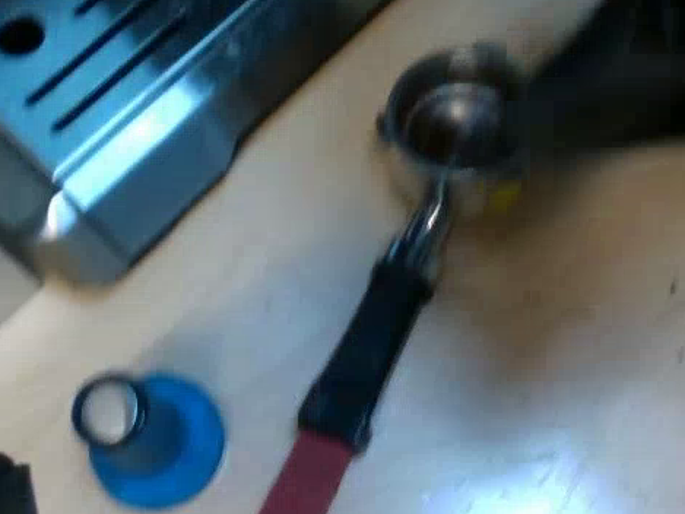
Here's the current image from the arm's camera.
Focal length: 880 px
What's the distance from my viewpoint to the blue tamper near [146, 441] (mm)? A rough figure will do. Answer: 288 millimeters
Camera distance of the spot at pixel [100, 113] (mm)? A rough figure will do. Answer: 329 millimeters
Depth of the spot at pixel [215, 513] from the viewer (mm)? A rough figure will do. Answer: 330 millimeters
